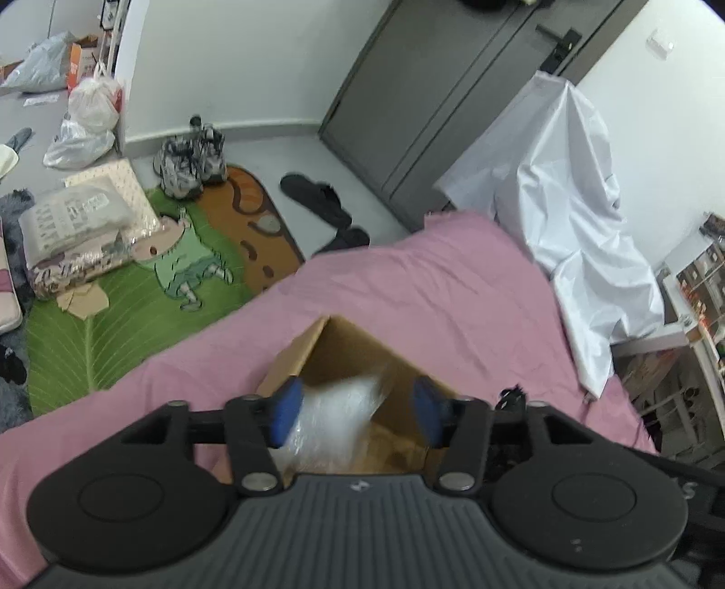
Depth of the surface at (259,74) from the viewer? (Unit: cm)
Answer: 95.8 cm
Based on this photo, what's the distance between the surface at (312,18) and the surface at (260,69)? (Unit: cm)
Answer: 26.5 cm
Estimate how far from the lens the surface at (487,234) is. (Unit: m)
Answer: 0.569 m
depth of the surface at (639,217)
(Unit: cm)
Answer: 74.7 cm
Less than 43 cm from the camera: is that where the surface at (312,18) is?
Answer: Nope
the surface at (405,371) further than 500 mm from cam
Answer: Nope
